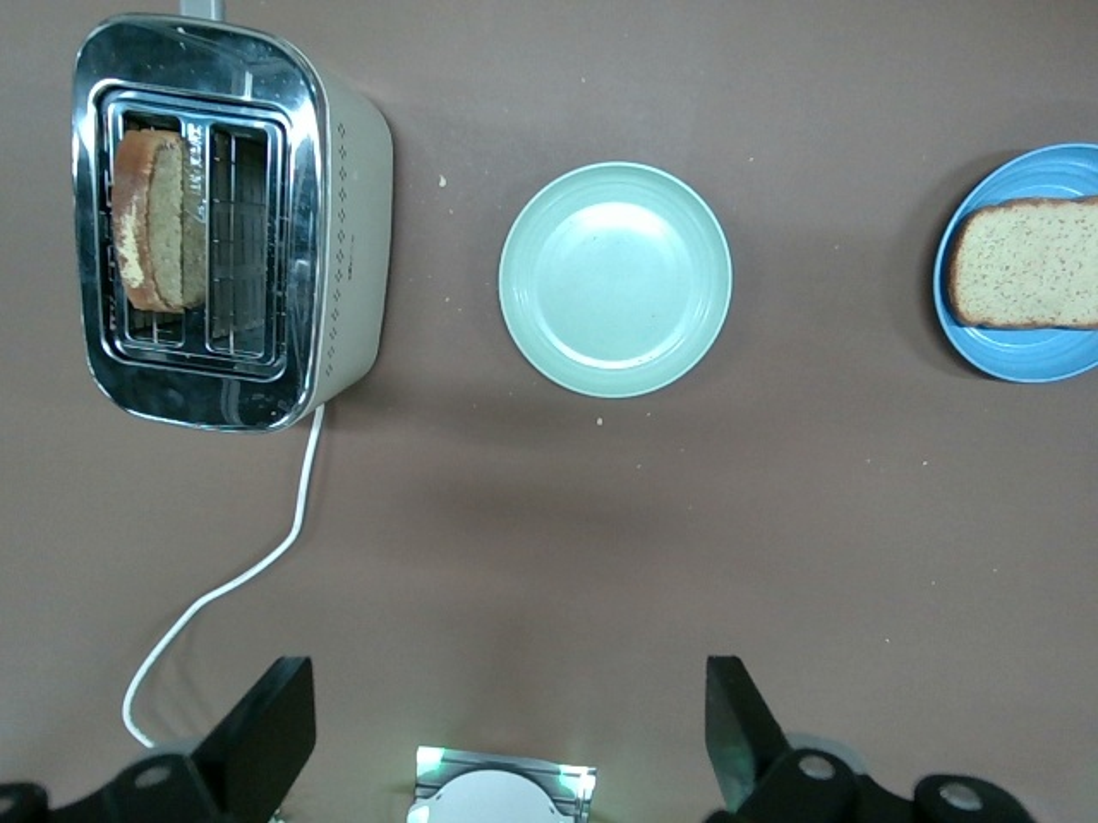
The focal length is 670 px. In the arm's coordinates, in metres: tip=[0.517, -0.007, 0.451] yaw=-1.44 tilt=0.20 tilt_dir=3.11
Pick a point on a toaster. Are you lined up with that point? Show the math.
Toaster: pixel (287, 150)
Where the gripper would land: (558, 347)
Offset right in the image ~ -0.155 m
Offset up in the image ~ 0.153 m
Image right, in the arm's axes = (cos(yaw), sin(yaw)) = (cos(-1.44), sin(-1.44)) = (0.130, -0.991)
Image up, in the arm's axes = (-sin(yaw), cos(yaw)) = (0.991, 0.130)
Move = offset right * image right + offset up * image up = -0.155 * (0.130, -0.991) + 0.153 * (0.991, 0.130) = (0.131, 0.173) m
Target = tip + move = (0.517, -0.007) + (0.131, 0.173) = (0.648, 0.166) m
Length of the move = sqrt(0.131**2 + 0.173**2) = 0.217 m
Lined up (within 0.02 m)? 0.217 >= 0.02, so no
